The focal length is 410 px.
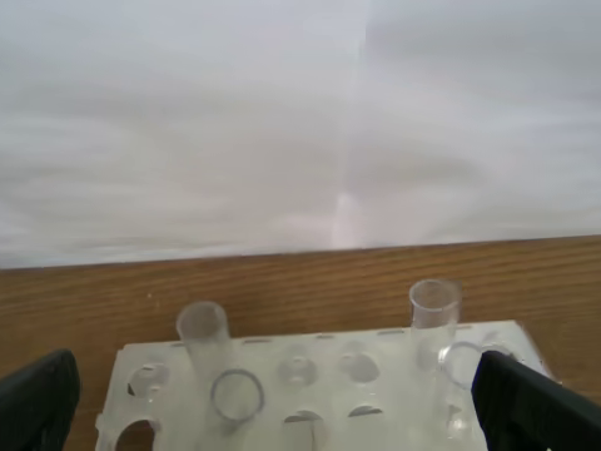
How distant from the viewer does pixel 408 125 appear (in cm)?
28.4

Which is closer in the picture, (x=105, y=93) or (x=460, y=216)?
(x=105, y=93)

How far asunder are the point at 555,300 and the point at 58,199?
382 mm

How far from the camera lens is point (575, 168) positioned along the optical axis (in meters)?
0.330

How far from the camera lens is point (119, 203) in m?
0.295

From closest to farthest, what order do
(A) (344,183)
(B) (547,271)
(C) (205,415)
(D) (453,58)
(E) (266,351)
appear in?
(C) (205,415) → (E) (266,351) → (D) (453,58) → (A) (344,183) → (B) (547,271)

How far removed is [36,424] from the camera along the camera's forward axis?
0.265 ft

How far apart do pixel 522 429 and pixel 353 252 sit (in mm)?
275

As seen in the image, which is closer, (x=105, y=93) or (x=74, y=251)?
(x=105, y=93)

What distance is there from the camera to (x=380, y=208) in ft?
1.084

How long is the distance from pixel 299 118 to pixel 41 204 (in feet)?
0.656

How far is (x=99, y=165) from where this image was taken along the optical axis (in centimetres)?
27.2

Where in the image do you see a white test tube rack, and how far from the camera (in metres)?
(319,377), 0.166 metres

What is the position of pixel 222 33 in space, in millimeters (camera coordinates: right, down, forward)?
(-45, -109, 227)

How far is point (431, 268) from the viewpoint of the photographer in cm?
34.3

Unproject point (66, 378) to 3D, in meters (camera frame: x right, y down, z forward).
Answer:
(-0.055, 0.036, 0.091)

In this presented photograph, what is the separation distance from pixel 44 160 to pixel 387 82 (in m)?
0.234

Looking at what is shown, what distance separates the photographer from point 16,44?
0.214m
